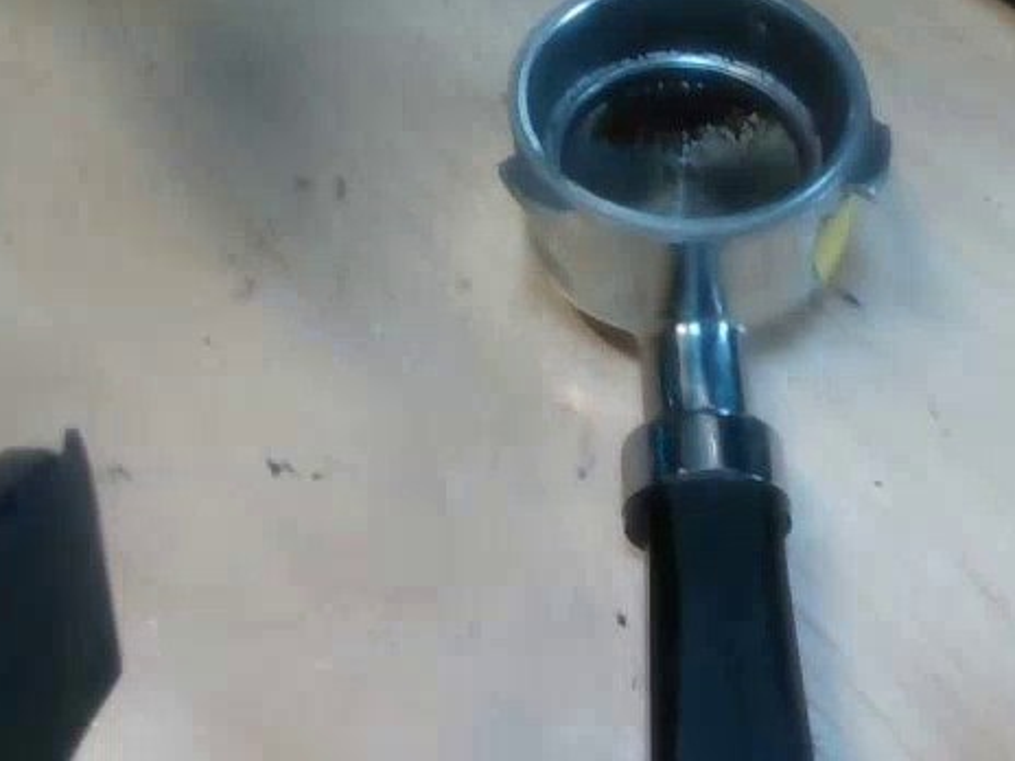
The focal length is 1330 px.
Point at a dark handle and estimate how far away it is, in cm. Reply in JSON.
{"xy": [725, 663], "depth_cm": 18.3}
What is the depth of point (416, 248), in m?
0.25
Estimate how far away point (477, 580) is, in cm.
21.5
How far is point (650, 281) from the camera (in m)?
0.21
